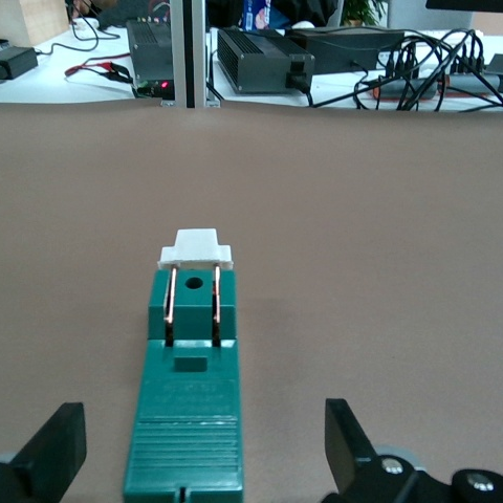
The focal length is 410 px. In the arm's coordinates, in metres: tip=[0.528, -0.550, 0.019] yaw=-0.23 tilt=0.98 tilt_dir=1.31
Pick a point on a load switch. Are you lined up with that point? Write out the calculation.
Load switch: pixel (191, 413)
Spot straight below the gripper: (207, 409)
Gap right in the picture ≈ -0.007 m
Gap up in the picture ≈ -0.002 m
Picture right, in the arm's axes = (cos(yaw), sin(yaw)) = (cos(-0.23), sin(-0.23)) = (0.974, -0.228)
Picture up, in the arm's axes = (-sin(yaw), cos(yaw)) = (0.228, 0.974)
Move = gap right × picture right + gap up × picture up = -0.007 × (0.974, -0.228) + (-0.002) × (0.228, 0.974) = (-0.007, 0.000) m
Target = tip + move = (0.528, -0.550) + (-0.007, 0.000) = (0.521, -0.550) m
Length of the move = √((-0.007)² + 0.000²) = 0.007 m
Lined up (within 0.02 m)? 0.007 < 0.02, so yes
